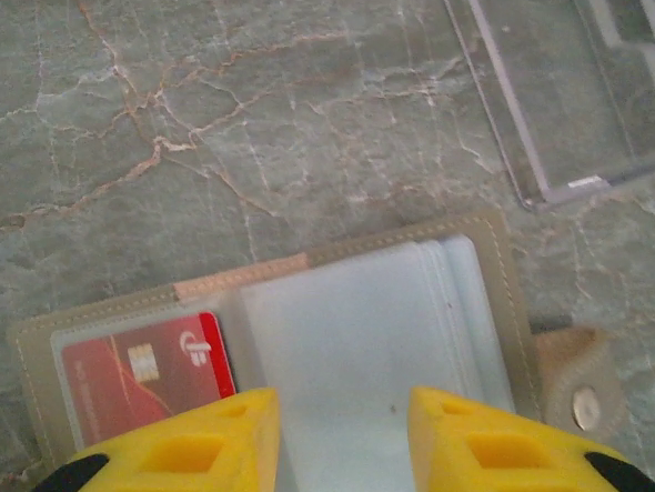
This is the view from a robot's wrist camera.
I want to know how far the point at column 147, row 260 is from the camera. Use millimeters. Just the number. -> 144
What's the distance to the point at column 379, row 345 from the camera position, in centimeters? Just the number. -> 13
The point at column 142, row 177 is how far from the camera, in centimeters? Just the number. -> 14
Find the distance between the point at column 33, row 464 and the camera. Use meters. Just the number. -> 0.15
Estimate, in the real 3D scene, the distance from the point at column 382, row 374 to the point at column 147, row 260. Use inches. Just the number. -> 3
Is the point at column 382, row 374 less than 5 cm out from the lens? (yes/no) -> No.
